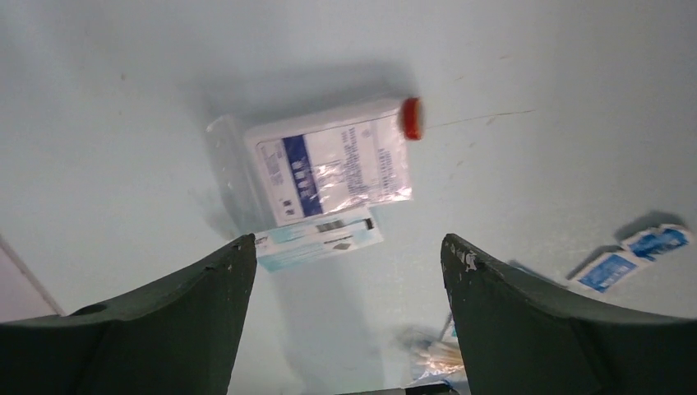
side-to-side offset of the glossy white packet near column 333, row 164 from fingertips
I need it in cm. left: 0.9
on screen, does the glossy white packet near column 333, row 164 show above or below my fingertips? Above
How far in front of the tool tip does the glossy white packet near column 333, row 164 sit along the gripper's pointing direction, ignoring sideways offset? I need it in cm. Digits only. 7.4
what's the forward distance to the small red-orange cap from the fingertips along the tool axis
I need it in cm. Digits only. 8.9
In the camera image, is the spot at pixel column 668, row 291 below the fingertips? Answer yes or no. Yes
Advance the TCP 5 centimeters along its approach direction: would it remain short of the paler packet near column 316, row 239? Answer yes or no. Yes
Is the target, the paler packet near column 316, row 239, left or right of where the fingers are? left
